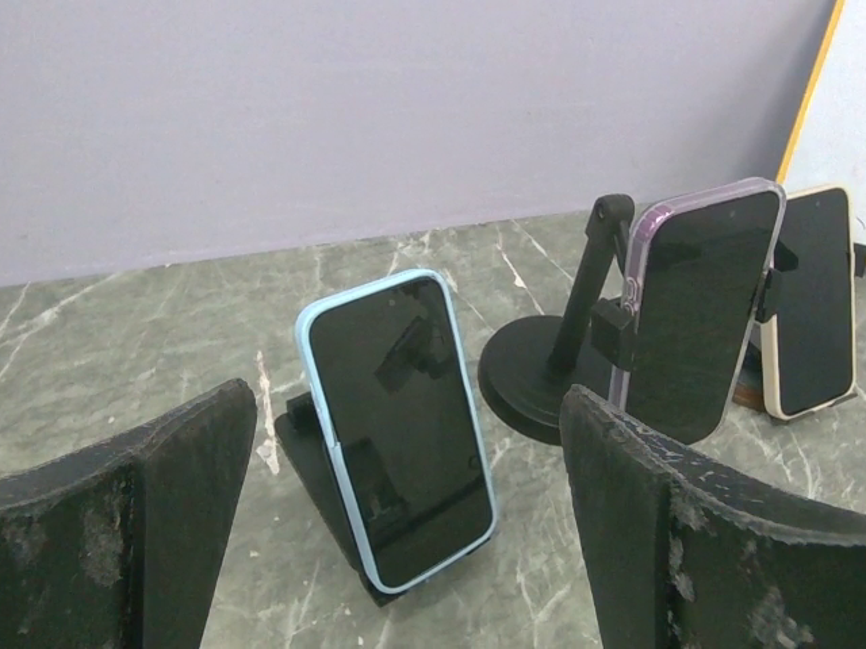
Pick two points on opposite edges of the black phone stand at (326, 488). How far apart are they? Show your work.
Actual size ≈ 13.1 cm
Edges: (287, 402), (380, 606)
Size in the image = √((380 - 287)² + (606 - 402)²) = 224 px
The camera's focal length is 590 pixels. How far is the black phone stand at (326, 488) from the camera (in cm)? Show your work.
Distance from the camera = focal length · actual size / size in the image = 590 · 13.1 / 224 = 34.5 cm
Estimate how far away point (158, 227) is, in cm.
47.2
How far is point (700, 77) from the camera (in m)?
0.546
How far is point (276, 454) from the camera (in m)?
0.362
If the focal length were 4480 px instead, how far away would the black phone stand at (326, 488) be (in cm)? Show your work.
Distance from the camera = focal length · actual size / size in the image = 4480 · 13.1 / 224 = 262.0 cm
